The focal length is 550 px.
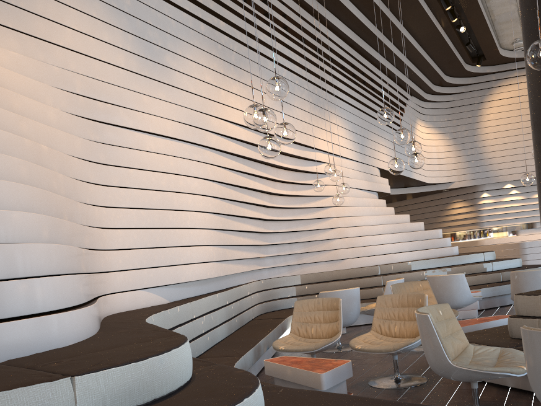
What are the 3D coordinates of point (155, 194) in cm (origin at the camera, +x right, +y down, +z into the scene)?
(-107, -7, 520)

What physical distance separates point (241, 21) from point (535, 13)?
378 centimetres

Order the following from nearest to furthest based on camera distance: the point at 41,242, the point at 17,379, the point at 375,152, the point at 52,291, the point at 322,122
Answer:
the point at 17,379 < the point at 52,291 < the point at 41,242 < the point at 322,122 < the point at 375,152

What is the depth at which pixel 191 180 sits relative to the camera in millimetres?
5757

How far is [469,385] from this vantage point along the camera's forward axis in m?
4.37

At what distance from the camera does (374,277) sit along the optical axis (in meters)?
9.14

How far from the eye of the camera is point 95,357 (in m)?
2.09

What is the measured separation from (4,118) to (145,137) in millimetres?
1751

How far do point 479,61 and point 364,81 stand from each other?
498 cm

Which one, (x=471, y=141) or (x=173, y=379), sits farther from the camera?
(x=471, y=141)

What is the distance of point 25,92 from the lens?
13.2 ft

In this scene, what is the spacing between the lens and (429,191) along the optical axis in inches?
644

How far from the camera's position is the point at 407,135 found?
223 inches

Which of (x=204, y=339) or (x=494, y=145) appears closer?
(x=204, y=339)

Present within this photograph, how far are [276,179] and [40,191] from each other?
15.8ft

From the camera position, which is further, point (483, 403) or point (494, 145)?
point (494, 145)

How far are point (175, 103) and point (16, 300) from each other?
3.51 m

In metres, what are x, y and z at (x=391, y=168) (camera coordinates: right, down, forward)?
(1.20, -0.34, 5.46)

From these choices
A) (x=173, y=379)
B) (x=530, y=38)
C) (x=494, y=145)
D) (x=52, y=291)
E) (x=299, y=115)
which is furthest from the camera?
(x=494, y=145)

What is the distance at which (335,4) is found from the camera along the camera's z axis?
9.76m

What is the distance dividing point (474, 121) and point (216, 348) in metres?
13.0

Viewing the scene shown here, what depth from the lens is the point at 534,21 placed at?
4.42 metres

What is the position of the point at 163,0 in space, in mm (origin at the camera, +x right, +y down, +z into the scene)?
(-1070, -2013, 5820)
